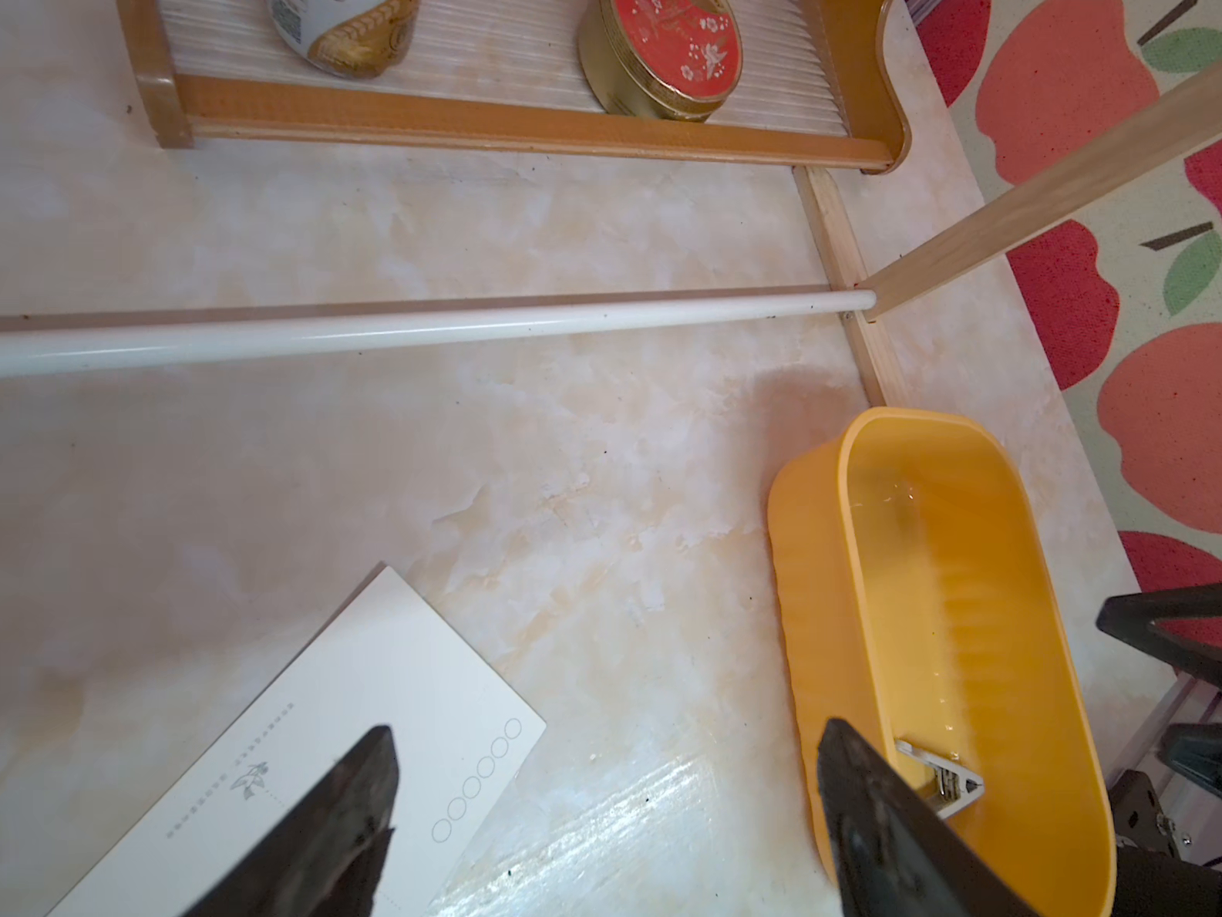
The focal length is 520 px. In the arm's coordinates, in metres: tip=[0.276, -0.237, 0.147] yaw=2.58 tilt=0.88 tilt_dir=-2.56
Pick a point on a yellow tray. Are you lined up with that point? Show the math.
Yellow tray: pixel (927, 647)
Where the gripper would land if lowered straight down: (455, 683)
Offset right in the picture: about 0.301 m
Offset up in the picture: about 0.008 m
Picture right, in the arm's axes = (cos(yaw), sin(yaw)) = (cos(2.58), sin(2.58)) = (-0.846, 0.533)
Picture up, in the arm's axes = (-sin(yaw), cos(yaw)) = (-0.533, -0.846)
Move = offset right * picture right + offset up * picture up = 0.301 * (-0.846, 0.533) + 0.008 * (-0.533, -0.846) = (-0.259, 0.154) m
New position = tip + move = (0.276, -0.237) + (-0.259, 0.154) = (0.017, -0.083) m
Length of the move = sqrt((-0.259)^2 + 0.154^2) = 0.301 m
Lined up (within 0.02 m)? 0.301 >= 0.02, so no
